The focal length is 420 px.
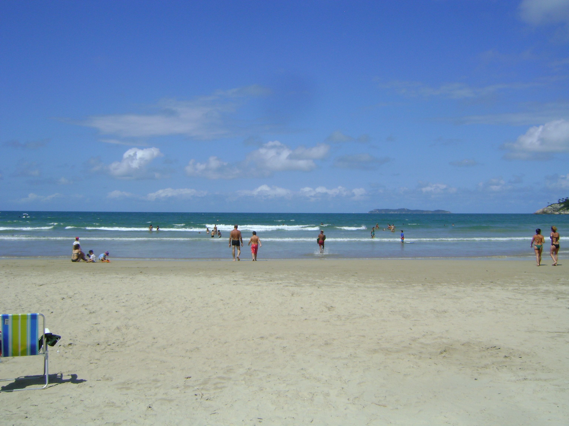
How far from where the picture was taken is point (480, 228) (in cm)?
5316

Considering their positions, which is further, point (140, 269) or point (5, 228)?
point (5, 228)

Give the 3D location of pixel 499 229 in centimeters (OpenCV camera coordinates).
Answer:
(2585, 199, 5100)

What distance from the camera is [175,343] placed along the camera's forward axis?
6.28 meters

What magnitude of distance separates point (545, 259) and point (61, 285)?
20.3m

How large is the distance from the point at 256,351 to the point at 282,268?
868 centimetres

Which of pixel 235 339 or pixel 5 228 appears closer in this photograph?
pixel 235 339

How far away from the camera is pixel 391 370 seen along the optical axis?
5.29 metres

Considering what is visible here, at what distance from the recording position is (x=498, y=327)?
279 inches

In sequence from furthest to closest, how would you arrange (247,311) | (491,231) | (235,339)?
(491,231) → (247,311) → (235,339)

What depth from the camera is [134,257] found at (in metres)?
20.7

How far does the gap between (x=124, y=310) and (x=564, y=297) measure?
937cm

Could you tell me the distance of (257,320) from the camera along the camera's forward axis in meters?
7.42

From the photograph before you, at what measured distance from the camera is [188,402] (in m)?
4.41

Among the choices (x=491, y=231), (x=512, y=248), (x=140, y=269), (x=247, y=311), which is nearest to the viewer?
(x=247, y=311)

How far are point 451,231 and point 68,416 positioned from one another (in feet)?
160

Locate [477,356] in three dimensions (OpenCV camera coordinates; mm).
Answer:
(2627, 1960, 5797)

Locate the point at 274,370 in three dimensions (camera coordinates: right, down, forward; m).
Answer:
(-0.13, 1.96, 5.28)

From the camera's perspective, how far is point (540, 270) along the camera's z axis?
14.8 metres

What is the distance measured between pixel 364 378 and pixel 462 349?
1884 millimetres

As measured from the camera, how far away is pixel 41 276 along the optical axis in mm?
11656

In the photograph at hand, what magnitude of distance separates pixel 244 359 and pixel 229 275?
658cm

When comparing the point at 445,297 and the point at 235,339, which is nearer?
the point at 235,339
